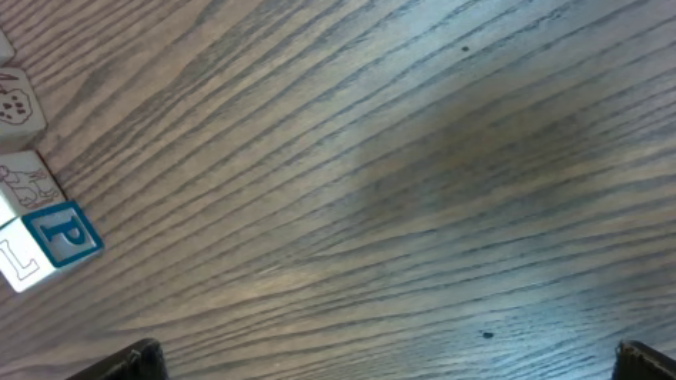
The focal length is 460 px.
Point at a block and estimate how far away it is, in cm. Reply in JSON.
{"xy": [46, 242], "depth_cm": 21.4}
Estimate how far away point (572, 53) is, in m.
0.169
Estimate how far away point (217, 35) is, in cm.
19.7
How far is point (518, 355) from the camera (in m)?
0.204
